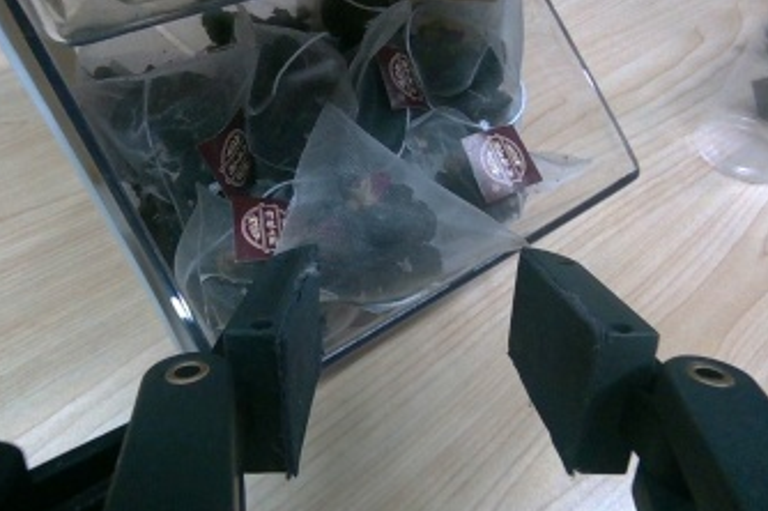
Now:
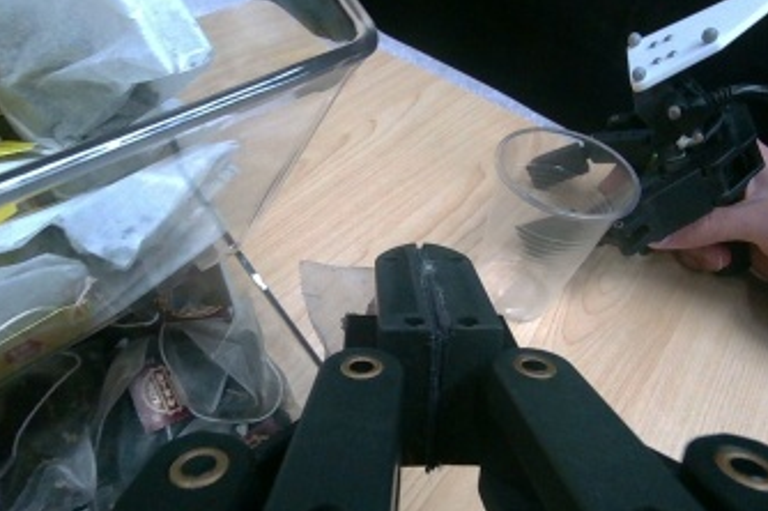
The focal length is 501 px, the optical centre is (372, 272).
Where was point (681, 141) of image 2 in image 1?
out of view
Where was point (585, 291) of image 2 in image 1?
out of view
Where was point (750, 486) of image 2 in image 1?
on the gripper
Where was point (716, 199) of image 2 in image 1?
out of view
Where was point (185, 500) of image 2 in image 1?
on the gripper
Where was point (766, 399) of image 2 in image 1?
out of view
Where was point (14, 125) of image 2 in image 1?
out of view
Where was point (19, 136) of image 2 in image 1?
out of view
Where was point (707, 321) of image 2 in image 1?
out of view
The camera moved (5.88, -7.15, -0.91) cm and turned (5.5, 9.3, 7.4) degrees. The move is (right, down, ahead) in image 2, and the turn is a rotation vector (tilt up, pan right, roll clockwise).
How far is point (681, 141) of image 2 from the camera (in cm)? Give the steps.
Match in image 1: out of view, so can't triangulate
Estimated depth ≈ 27.2 cm
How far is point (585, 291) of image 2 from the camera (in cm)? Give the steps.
Match in image 1: out of view, so can't triangulate
Estimated depth ≈ 31.8 cm
